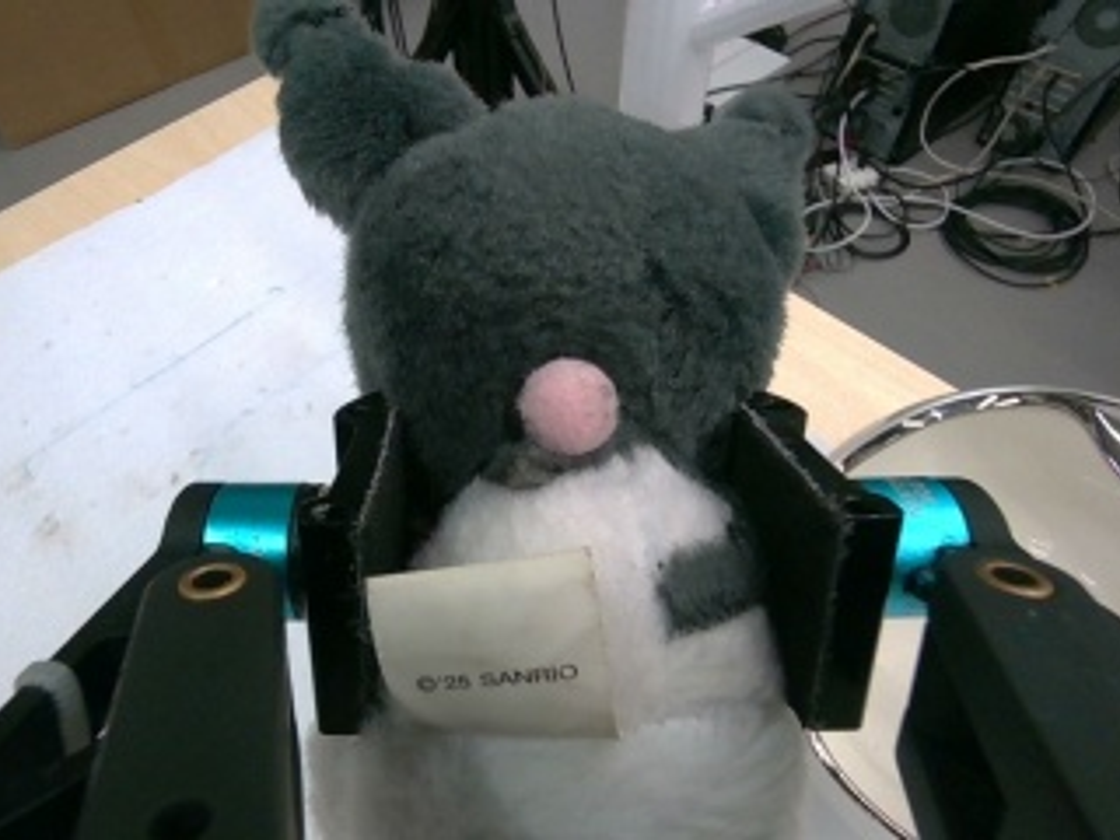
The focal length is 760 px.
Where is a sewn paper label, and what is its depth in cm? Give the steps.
Pixel: (491, 642)
Edges: (384, 670), (603, 642)
Apparent size = sqrt((603 - 384)^2 + (670 - 642)^2) = 221 px
Actual size ≈ 2.0 cm
Depth = focal length * actual size / apparent size = 760 * 2.0 / 221 = 6.9 cm
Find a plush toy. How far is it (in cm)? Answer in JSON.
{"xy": [579, 236], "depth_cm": 7.9}
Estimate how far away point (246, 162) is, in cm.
45.7
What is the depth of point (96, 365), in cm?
37.2
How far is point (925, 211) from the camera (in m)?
1.23
